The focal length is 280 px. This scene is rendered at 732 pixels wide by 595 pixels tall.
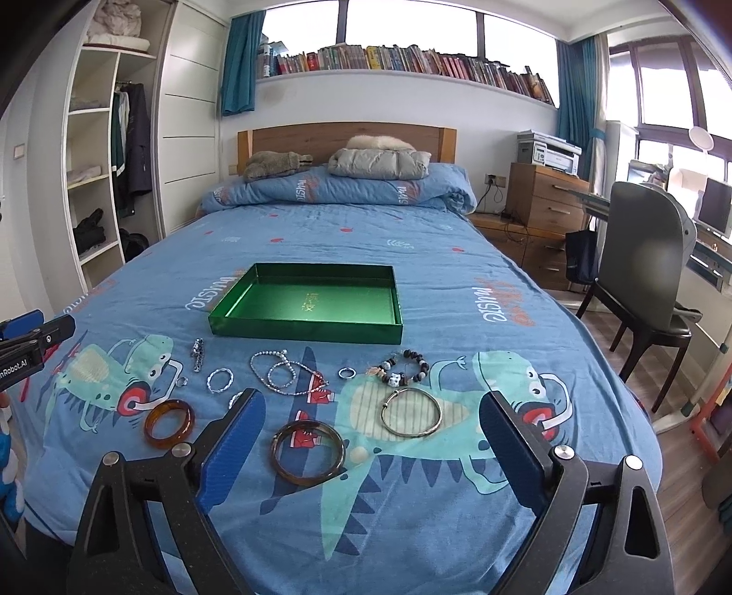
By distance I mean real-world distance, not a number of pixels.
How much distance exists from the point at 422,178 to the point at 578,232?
105.1cm

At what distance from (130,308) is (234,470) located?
63.5cm

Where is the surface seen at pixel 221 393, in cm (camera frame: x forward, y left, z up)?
(31.3, 19.3, -10.3)

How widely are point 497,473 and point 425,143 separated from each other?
1.948 m

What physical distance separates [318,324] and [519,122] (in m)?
2.173

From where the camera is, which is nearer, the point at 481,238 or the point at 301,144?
the point at 481,238

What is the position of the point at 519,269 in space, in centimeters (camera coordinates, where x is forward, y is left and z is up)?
(72.3, -41.9, 12.3)

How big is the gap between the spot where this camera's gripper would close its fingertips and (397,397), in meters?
0.210

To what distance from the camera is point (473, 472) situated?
23.9 centimetres

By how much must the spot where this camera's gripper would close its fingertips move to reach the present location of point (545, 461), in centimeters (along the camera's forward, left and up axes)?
(-6.8, -4.8, -0.6)

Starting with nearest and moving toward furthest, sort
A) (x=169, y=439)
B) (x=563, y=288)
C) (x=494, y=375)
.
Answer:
1. (x=169, y=439)
2. (x=494, y=375)
3. (x=563, y=288)

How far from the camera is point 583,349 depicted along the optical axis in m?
0.406

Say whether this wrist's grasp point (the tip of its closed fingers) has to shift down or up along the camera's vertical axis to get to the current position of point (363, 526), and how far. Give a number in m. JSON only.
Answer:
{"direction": "down", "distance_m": 0.155}

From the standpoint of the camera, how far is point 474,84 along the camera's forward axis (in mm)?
1429

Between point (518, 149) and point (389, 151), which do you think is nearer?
point (389, 151)

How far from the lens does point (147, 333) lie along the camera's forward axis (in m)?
0.395

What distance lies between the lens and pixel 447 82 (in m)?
1.447

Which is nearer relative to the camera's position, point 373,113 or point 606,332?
point 606,332

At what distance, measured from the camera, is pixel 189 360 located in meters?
0.356

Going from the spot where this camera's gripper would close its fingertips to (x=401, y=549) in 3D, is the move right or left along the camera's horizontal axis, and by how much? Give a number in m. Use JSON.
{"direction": "right", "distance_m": 0.024}

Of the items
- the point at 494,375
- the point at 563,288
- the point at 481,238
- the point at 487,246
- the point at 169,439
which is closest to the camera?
the point at 169,439

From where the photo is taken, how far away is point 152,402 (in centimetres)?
28.4

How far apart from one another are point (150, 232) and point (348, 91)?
1626 mm

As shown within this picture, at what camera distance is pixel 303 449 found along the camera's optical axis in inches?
10.19

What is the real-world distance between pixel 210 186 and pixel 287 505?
2.235m

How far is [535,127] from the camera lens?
60.30 inches

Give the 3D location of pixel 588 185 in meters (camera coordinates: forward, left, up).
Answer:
(1.370, -1.486, 0.876)
